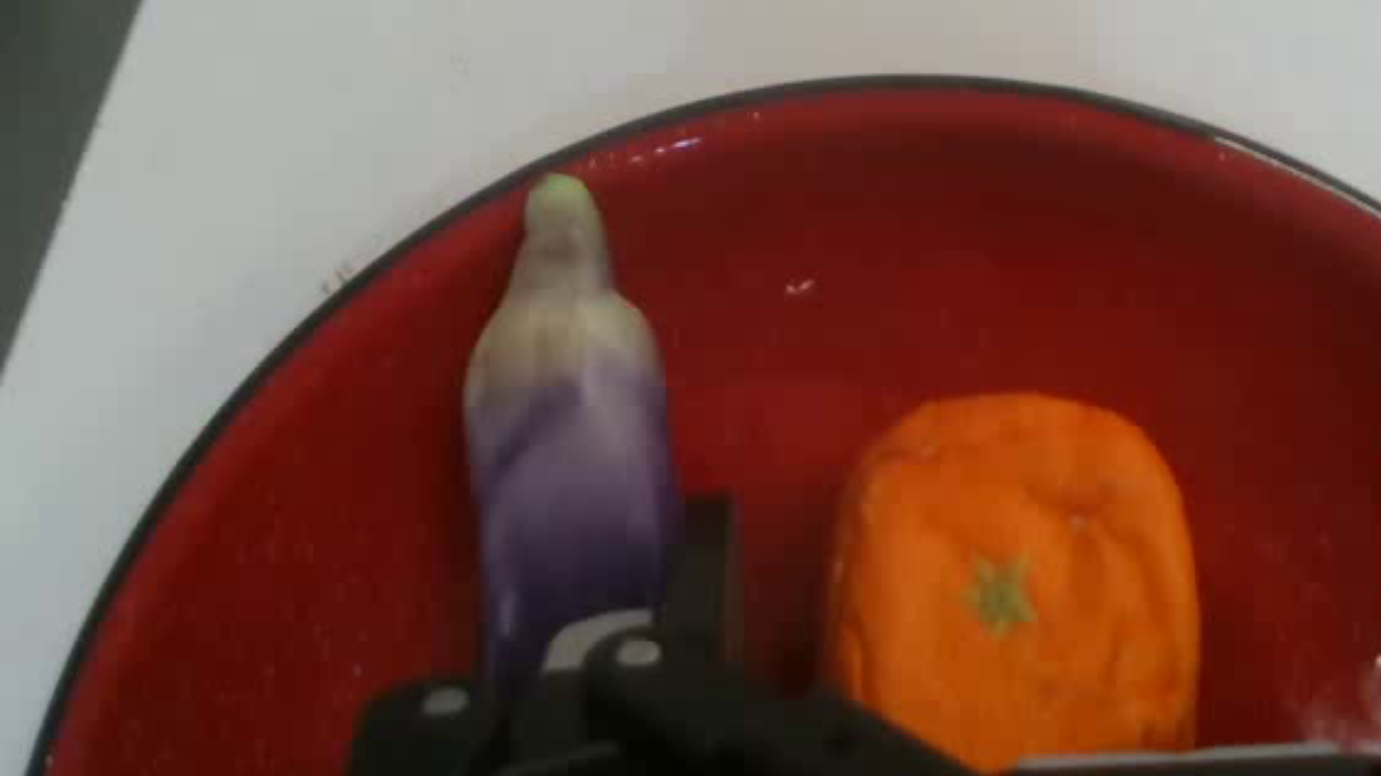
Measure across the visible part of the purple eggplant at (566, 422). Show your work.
Physical size ≈ 2.9 cm
Edge pixels: (467, 433), (664, 413)
Apparent size = √((664 - 467)² + (433 - 413)²) = 198 px
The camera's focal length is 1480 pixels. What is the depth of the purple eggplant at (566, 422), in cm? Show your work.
Distance from the camera = focal length · physical size / apparent size = 1480 · 2.9 / 198 = 21.7 cm
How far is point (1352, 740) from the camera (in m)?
0.224
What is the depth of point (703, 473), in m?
0.246
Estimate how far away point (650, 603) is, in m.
0.206
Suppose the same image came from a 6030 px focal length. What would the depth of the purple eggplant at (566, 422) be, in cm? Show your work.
Distance from the camera = focal length · physical size / apparent size = 6030 · 2.9 / 198 = 88.3 cm
